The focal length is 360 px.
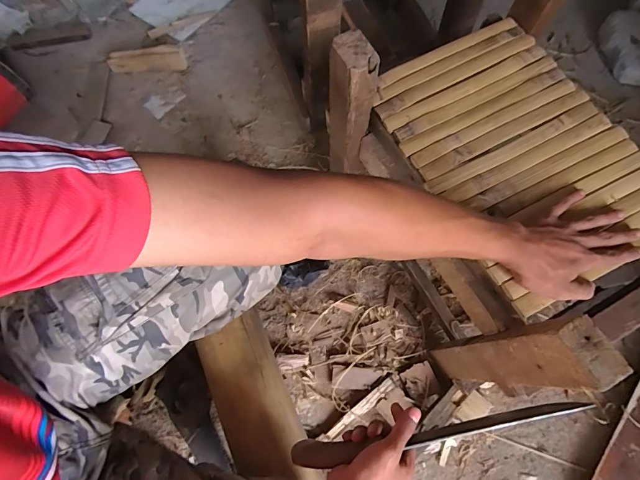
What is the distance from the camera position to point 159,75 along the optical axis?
0.93 m

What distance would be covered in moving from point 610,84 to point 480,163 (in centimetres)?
77.9

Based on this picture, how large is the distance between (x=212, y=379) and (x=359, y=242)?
1.364ft

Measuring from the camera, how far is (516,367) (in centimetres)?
40.9

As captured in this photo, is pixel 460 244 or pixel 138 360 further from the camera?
pixel 138 360

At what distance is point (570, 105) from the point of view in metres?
0.51

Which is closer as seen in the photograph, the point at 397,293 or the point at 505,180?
the point at 505,180

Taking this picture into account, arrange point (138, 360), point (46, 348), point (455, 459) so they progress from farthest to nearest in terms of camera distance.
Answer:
1. point (455, 459)
2. point (138, 360)
3. point (46, 348)

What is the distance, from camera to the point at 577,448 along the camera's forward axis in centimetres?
64.3

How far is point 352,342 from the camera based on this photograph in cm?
71.1

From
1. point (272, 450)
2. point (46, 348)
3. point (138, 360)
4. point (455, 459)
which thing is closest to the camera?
point (46, 348)

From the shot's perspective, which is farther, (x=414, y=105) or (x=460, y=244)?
(x=414, y=105)

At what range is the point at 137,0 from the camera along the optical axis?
0.99m

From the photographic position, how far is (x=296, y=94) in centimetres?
91.6

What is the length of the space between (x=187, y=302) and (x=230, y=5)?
37.21 inches

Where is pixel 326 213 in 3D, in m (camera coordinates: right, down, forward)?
(0.005, -0.019, 0.259)

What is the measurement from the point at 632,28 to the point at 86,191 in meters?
1.30

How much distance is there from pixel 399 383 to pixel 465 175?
16.12 inches

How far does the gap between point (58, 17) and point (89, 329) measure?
3.309ft

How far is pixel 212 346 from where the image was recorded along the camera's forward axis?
22.83 inches

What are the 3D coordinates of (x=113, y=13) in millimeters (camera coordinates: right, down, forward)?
(-579, -633, 1004)

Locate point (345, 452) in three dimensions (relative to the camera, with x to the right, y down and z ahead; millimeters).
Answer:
(31, 254, 429)

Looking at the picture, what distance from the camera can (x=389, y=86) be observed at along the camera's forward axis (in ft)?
1.75
